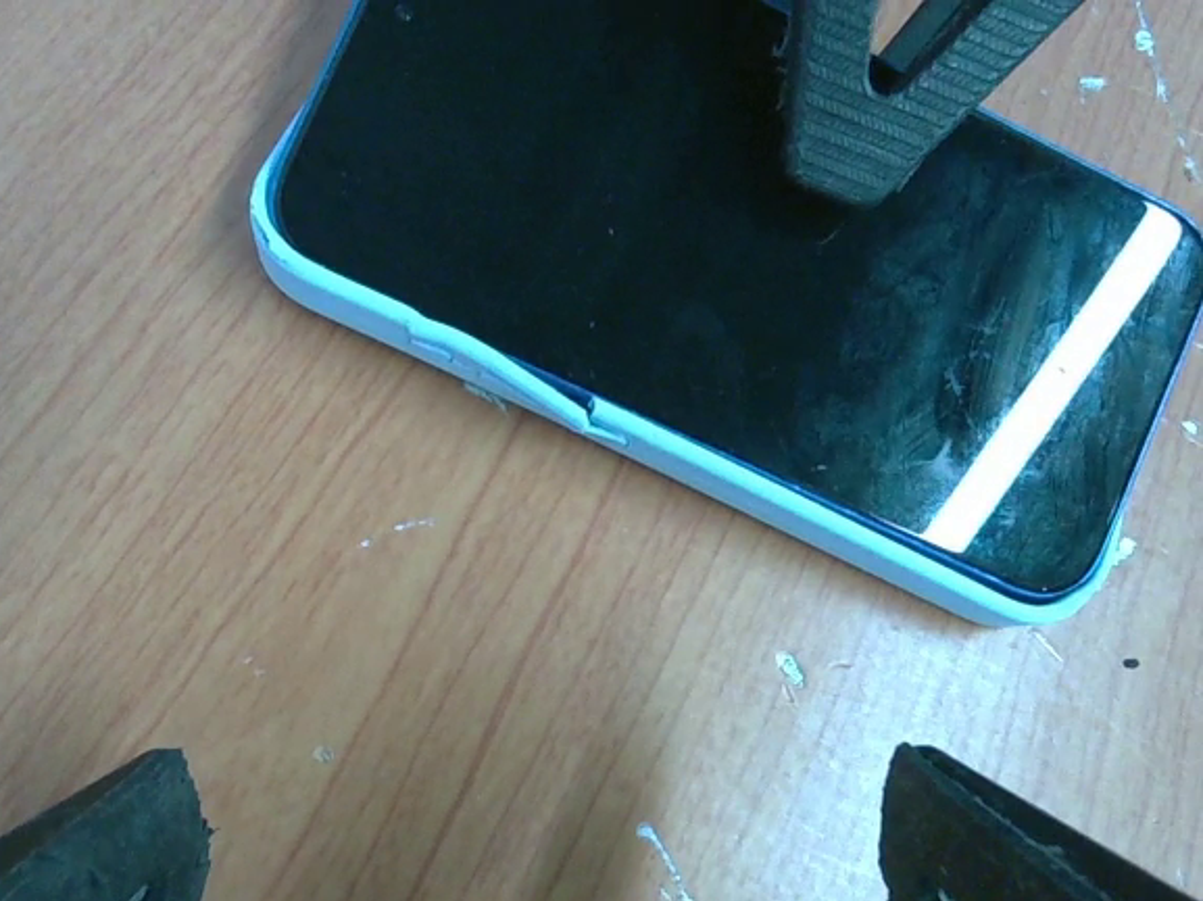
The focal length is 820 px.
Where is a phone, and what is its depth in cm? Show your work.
Location: (538, 197)
Edges: (329, 58), (1146, 444)
Size in pixels = sqrt((1146 - 329)**2 + (444 - 58)**2) = 904 px
Real size ~ 15.3 cm
Distance = focal length * real size / size in pixels = 820 * 15.3 / 904 = 13.9 cm
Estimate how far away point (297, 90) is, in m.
0.15
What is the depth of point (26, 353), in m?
0.13
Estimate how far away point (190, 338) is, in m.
0.13
